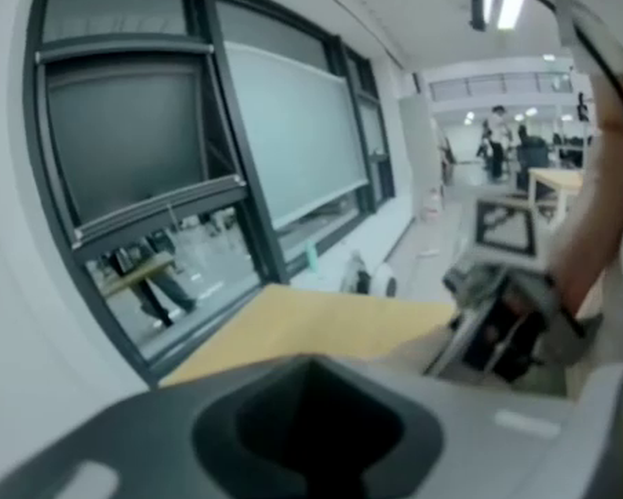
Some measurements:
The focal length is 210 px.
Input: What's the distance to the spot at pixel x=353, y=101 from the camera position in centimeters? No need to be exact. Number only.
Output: 180
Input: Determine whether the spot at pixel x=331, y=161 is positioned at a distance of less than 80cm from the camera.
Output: No
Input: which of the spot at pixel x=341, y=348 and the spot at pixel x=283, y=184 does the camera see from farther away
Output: spot at pixel x=283, y=184
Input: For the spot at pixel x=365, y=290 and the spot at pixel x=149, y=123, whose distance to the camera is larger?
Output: spot at pixel x=365, y=290
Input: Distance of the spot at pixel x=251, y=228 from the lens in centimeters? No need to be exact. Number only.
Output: 118
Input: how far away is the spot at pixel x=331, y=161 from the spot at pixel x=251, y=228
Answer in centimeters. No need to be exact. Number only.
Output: 94
